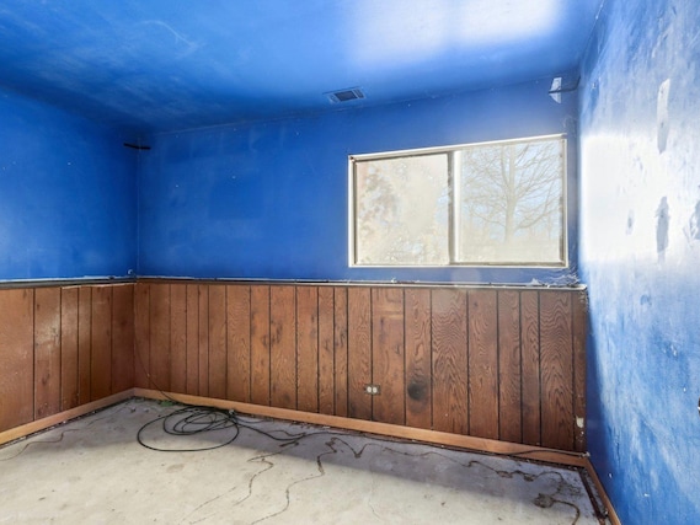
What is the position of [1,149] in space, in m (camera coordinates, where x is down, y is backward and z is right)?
(-0.78, -2.75, -2.39)

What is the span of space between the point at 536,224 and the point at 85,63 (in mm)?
2988

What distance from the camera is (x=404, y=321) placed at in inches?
107

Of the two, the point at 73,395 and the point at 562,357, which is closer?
the point at 562,357

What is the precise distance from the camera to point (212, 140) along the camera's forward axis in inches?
138

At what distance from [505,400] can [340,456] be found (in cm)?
108

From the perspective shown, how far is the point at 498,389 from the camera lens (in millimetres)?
2497

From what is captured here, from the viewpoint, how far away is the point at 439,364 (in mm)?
2622

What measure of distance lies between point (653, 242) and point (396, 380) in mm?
1808

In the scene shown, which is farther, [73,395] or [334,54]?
[73,395]

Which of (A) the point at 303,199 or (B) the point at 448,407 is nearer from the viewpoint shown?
(B) the point at 448,407

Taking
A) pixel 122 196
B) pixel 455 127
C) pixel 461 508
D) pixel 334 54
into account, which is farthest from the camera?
pixel 122 196

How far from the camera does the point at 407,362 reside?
2697mm

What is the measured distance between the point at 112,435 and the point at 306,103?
8.95 feet

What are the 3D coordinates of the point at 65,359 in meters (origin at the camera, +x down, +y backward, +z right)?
(0.73, -3.00, -2.13)

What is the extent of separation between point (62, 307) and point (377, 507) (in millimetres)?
2638

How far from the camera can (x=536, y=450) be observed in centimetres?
240

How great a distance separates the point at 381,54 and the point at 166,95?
5.26ft

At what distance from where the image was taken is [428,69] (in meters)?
2.45

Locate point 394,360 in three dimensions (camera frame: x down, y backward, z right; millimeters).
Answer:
(674, -2731, 304)

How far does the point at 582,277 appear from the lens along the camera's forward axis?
7.80 feet

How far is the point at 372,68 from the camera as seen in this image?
2445 millimetres

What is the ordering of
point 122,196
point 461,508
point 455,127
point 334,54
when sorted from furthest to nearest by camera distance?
point 122,196, point 455,127, point 334,54, point 461,508
